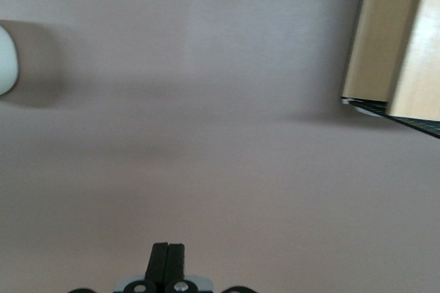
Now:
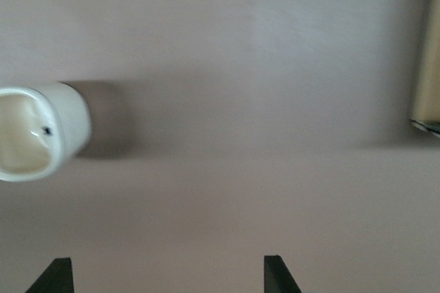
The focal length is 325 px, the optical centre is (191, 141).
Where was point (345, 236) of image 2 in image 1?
[270, 211]
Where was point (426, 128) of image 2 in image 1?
[348, 102]
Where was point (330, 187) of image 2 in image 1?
[258, 159]
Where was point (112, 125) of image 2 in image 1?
[41, 71]
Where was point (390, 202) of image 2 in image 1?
[315, 180]
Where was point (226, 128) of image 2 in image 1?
[157, 85]
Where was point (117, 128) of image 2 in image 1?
[46, 75]
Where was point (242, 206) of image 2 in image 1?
[168, 169]
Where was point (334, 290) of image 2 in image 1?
[255, 265]
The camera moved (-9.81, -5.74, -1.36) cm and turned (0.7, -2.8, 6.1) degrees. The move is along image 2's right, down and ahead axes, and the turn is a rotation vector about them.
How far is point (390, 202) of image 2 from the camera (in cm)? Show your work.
In image 1: (315, 180)
Lens distortion: small
Corrected for the turn = (315, 180) rotated by (-0.7, 2.8, -6.1) degrees = (337, 170)
Parallax in x = 337 − 390 = -53 px
Pixels from centre = 337 − 191 = 146 px
Depth = (focal length × move right − pixels from centre × move ahead) / parallax = (325 × (-9.81) − 146 × (-1.36)) / (-53) = (-3188.25 − (-198.56)) / (-53) = -2989.69 / (-53) = 56.4 cm
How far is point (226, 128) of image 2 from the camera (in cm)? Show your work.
In image 1: (157, 85)
Lens distortion: small
Corrected for the turn = (157, 85) rotated by (-0.7, 2.8, -6.1) degrees = (168, 92)
Parallax in x = 168 − 226 = -58 px
Pixels from centre = 168 − 191 = -23 px
Depth = (focal length × move right − pixels from centre × move ahead) / parallax = (325 × (-9.81) − (-23) × (-1.36)) / (-58) = (-3188.25 − 31.28) / (-58) = -3219.53 / (-58) = 55.5 cm
